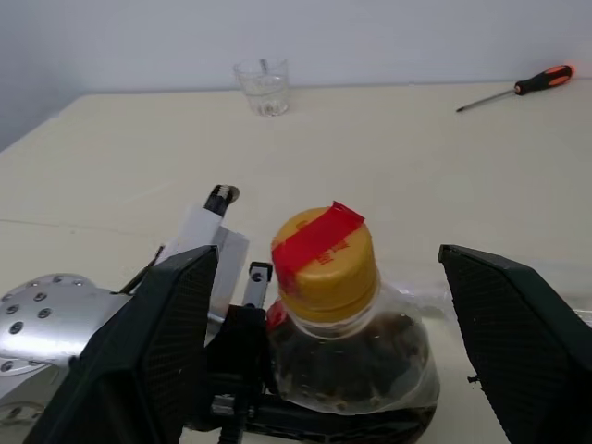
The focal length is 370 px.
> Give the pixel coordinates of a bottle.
(348, 369)
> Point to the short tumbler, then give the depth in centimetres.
(263, 87), 57 centimeters
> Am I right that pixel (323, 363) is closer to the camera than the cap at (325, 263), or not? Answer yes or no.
No.
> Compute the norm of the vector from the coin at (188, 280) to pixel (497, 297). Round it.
Not in view.
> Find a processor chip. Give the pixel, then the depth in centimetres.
Can't see any processor chip.
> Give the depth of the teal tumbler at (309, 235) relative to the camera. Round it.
No teal tumbler in this image.
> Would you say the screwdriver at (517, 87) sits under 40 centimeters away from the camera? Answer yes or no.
No.
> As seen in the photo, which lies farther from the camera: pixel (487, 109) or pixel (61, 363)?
Pixel (487, 109).
